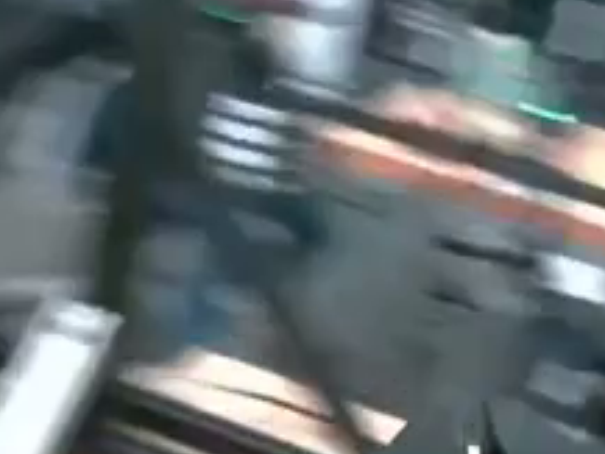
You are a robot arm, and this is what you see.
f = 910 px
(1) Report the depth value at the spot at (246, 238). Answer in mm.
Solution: 512 millimetres
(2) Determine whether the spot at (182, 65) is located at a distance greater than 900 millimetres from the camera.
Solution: no
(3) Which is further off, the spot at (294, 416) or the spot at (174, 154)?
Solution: the spot at (294, 416)
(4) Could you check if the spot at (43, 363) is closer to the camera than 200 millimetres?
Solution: no
